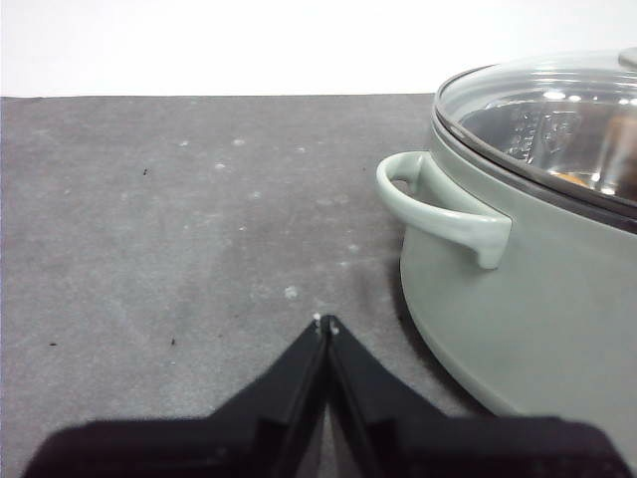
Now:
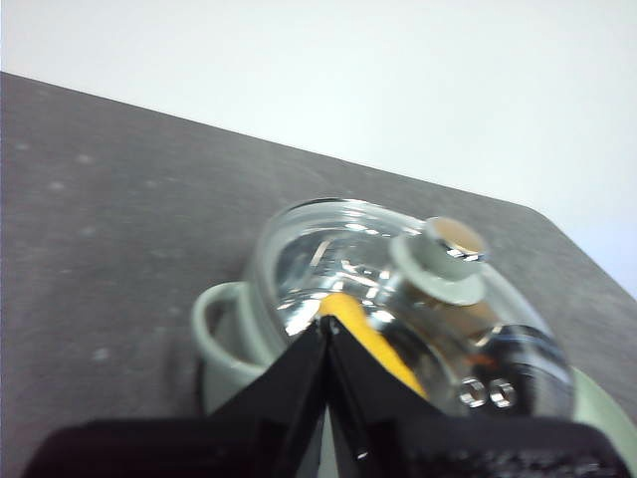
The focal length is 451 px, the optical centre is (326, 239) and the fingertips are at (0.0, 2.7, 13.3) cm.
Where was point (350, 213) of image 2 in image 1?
[544, 81]
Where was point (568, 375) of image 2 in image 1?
out of view
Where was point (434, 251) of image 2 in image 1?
out of view
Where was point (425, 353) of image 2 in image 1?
out of view
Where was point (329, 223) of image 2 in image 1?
[522, 95]
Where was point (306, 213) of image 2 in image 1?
[478, 87]
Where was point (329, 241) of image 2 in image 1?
[523, 118]
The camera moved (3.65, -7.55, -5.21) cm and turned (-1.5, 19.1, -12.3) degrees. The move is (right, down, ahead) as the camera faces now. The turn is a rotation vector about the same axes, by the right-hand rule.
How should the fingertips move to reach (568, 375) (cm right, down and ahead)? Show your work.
Same point in image 1: out of view, so can't triangulate
Depth ≈ 31.8 cm
Right of the camera = (x - centre x) · depth / focal length = (568 - 326) · 31.8 / 451 = 17.1 cm
Down from the camera = (y - centre y) · depth / focal length = (375 - 239) · 31.8 / 451 = 9.6 cm
Offset = (right, down, depth) - fingertips = (17.1, 9.6, 31.8) - (0.0, 2.7, 13.3) = (17.1, 6.9, 18.5) cm
Between the fingers? no
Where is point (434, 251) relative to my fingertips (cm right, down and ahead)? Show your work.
Same point in image 1: out of view, so can't triangulate
Depth ≈ 28.4 cm
Right of the camera = (x - centre x) · depth / focal length = (434 - 326) · 28.4 / 451 = 6.8 cm
Down from the camera = (y - centre y) · depth / focal length = (251 - 239) · 28.4 / 451 = 0.8 cm
Offset = (right, down, depth) - fingertips = (6.8, 0.8, 28.4) - (0.0, 2.7, 13.3) = (6.8, -1.9, 15.1) cm
Between the fingers? no
